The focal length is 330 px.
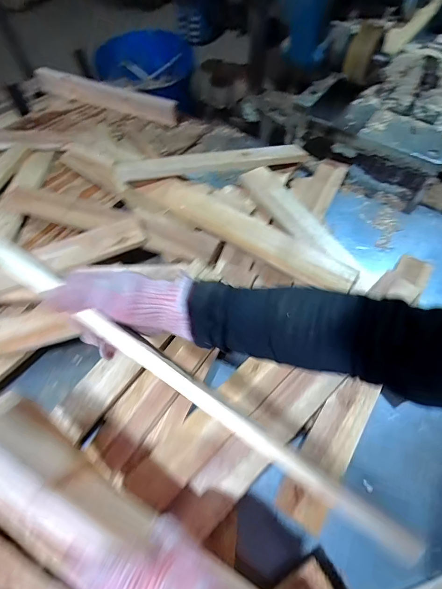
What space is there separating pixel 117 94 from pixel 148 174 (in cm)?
45.8

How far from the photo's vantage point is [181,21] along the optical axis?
37.04 inches

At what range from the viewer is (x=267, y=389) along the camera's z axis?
486 mm

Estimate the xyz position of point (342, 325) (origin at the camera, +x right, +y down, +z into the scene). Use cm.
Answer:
(10.8, 2.8, 29.5)

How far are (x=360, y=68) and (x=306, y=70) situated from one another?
0.427 ft

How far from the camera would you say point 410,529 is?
1.489 feet

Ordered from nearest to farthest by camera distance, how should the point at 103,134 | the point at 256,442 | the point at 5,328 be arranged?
the point at 256,442 < the point at 5,328 < the point at 103,134

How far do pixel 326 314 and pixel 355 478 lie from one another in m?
0.324

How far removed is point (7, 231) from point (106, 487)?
574 mm

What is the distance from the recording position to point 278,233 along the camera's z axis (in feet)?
1.906

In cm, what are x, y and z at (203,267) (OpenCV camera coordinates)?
(-3.0, -4.7, 58.6)

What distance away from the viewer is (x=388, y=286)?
1.740 feet

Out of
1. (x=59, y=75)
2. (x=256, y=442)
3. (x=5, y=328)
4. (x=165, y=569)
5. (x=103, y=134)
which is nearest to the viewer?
(x=165, y=569)

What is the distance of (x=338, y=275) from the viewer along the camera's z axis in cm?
53.7

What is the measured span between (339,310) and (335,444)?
0.805 ft

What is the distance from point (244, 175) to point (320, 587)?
66.8 cm

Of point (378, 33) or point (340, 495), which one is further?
point (378, 33)

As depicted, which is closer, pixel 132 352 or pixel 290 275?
pixel 132 352

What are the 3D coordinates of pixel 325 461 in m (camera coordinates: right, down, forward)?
(0.138, 0.220, 0.437)

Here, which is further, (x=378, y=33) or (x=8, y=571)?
(x=378, y=33)

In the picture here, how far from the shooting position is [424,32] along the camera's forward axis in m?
0.925

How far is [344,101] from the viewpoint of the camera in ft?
2.573

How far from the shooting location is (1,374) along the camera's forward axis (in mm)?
528
